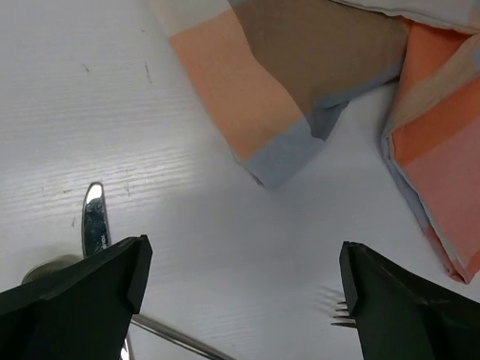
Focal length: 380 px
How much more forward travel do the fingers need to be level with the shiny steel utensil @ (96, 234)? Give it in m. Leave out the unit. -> 0.088
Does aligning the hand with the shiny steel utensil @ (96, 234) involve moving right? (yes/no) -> no
